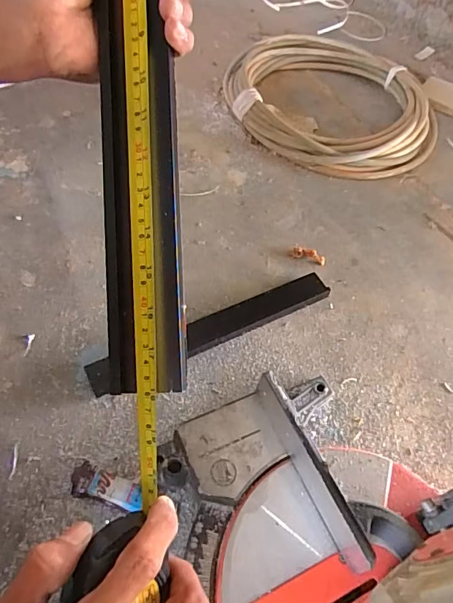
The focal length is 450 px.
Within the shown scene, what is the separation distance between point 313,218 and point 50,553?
67.7cm

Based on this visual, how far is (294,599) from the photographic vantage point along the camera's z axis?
41.9cm

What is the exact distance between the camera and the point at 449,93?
103.0cm

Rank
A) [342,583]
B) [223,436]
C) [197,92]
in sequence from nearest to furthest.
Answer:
[342,583]
[223,436]
[197,92]

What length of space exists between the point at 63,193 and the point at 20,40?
0.548m

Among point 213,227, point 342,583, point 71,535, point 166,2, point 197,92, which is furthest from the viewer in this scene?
point 197,92

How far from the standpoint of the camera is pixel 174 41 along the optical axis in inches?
11.39

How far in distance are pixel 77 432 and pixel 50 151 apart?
1.794ft

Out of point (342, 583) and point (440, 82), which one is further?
point (440, 82)

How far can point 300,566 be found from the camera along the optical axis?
43.4 cm

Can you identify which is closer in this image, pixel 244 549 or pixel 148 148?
pixel 148 148

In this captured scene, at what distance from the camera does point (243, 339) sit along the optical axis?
0.654 m

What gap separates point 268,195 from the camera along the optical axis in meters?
0.831

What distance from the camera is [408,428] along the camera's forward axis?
59.5 centimetres

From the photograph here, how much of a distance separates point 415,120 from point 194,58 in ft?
1.761

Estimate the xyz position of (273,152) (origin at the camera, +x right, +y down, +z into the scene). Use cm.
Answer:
(9.3, -29.4, 88.1)

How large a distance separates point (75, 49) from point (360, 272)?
569 mm

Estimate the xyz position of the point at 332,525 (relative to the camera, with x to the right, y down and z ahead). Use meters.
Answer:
(0.107, 0.228, 0.456)

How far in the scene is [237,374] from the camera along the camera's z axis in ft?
2.043

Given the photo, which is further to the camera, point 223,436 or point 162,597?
point 223,436

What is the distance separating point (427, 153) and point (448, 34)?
46.5cm

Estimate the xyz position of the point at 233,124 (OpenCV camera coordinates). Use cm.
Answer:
(1.4, -36.4, 92.0)

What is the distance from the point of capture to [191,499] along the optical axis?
0.528 meters
